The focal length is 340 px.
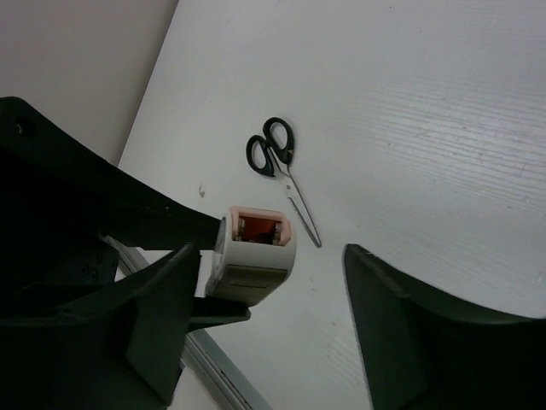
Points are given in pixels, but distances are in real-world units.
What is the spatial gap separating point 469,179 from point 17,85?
2.090ft

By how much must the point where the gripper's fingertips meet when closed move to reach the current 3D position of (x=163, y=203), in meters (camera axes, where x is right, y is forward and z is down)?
(-0.050, 0.008, -0.021)

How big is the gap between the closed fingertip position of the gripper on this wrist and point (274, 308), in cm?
20.7

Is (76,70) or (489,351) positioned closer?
(489,351)

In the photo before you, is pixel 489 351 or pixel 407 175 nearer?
pixel 489 351

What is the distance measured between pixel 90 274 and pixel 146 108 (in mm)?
517

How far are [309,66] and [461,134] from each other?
184mm

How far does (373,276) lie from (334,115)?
0.257m

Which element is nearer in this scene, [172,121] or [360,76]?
[360,76]

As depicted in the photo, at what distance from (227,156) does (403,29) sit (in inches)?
9.44

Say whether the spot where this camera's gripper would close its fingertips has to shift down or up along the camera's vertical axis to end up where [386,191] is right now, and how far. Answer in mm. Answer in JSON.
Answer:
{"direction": "up", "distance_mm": 31}

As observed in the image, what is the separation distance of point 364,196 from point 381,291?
0.209 m

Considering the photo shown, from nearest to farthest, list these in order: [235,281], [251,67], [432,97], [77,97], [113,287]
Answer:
[113,287], [235,281], [432,97], [251,67], [77,97]

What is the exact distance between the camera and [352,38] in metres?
0.337

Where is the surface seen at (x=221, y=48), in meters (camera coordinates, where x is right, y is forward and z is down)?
(-0.071, 0.489, -0.227)

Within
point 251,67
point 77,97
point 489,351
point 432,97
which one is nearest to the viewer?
point 489,351

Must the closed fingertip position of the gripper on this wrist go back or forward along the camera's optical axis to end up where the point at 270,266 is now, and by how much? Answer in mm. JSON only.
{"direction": "back", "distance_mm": 21}

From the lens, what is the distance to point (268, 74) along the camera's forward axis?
16.16 inches

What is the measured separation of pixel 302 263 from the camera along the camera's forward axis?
1.069ft

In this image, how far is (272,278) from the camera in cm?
13.4

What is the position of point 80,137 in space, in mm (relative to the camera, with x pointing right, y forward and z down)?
(-348, 612, -122)

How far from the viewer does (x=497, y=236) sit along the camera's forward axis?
225 millimetres

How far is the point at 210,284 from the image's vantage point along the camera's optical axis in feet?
0.480

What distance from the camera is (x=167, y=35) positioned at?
2.031ft

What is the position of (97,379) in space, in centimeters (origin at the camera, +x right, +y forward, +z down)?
(-3.4, 6.6, 3.5)

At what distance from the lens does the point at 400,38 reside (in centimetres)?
30.1

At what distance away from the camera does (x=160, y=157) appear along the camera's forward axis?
0.545m
